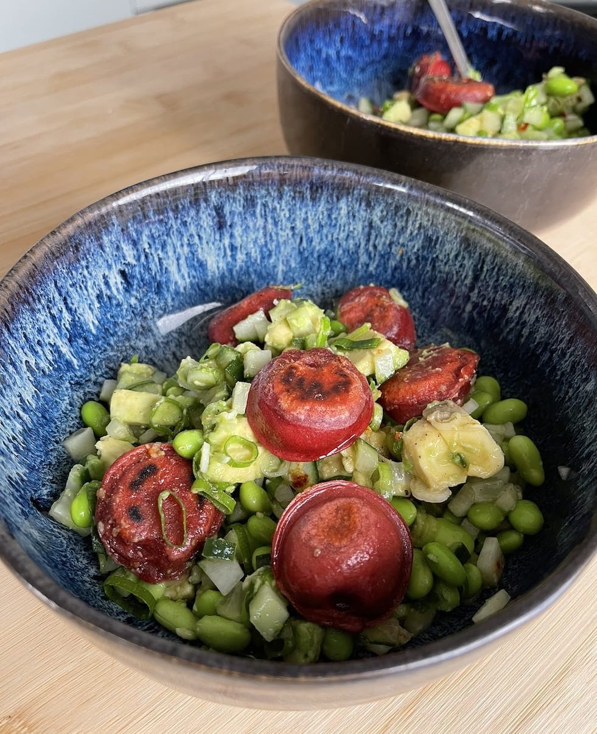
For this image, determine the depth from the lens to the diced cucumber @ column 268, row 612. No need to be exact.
The distance from the camera to the diced cucumber @ column 268, row 612 is 252 mm.
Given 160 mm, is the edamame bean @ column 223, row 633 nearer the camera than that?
no
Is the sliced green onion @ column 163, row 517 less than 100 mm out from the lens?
no
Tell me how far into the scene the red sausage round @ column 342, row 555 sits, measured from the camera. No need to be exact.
The range from the camera to the red sausage round @ column 342, row 555 is 251 mm.
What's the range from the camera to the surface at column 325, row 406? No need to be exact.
The range from the camera to the surface at column 325, row 406 is 265 mm.
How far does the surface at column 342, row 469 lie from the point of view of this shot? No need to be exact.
The distance from the camera to the surface at column 342, row 469 is 280 mm.
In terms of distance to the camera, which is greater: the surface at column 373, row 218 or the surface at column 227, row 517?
Given the surface at column 373, row 218 and the surface at column 227, row 517, the farther one from the lens is the surface at column 373, row 218.
